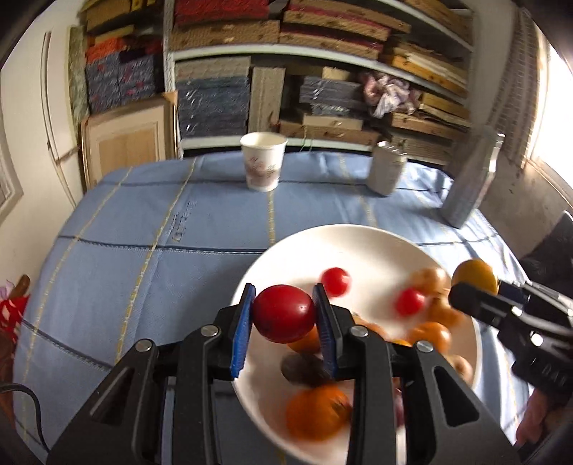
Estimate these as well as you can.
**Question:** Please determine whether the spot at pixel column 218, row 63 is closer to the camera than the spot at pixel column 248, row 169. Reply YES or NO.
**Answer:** NO.

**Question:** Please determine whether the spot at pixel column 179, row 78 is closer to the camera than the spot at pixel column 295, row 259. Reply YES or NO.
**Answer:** NO.

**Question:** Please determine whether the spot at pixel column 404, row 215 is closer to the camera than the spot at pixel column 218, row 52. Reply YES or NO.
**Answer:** YES.

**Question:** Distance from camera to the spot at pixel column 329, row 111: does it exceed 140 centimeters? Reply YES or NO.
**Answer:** NO.

